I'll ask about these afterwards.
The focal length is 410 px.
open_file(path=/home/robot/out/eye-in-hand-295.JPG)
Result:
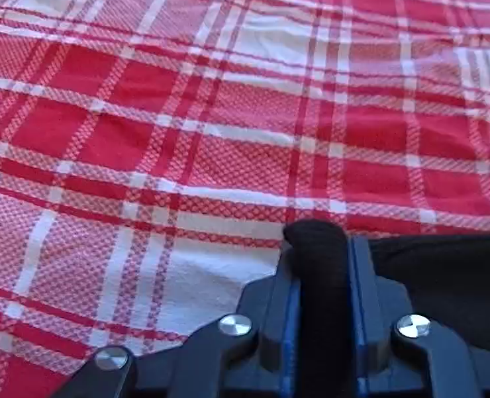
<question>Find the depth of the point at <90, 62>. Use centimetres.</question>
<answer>20.4</answer>
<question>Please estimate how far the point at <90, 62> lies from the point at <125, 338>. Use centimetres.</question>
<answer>14.6</answer>
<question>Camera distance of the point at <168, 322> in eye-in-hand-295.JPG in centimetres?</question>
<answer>14.1</answer>
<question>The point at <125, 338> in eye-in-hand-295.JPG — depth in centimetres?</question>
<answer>13.7</answer>
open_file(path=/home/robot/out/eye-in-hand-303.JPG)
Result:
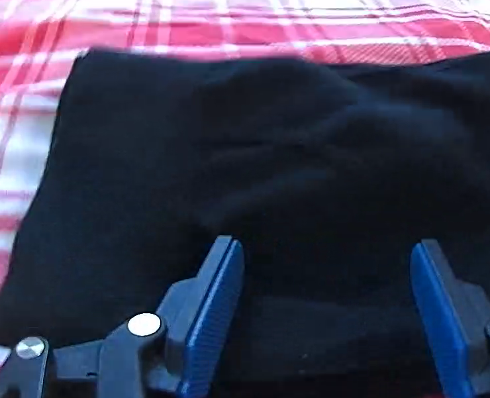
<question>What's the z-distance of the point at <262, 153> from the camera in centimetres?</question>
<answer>13.5</answer>
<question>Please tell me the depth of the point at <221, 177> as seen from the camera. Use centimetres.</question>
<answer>12.9</answer>
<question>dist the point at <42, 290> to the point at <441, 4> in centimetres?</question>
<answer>32.4</answer>
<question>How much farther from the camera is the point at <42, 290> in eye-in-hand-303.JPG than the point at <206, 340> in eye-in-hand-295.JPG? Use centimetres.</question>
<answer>2.6</answer>
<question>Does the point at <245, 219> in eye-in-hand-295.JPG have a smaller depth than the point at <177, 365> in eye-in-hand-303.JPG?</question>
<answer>no</answer>
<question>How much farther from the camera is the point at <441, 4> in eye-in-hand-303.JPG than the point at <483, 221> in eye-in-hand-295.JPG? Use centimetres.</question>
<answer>10.8</answer>
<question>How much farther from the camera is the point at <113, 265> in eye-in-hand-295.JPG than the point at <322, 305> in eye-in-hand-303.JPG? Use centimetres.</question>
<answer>3.6</answer>
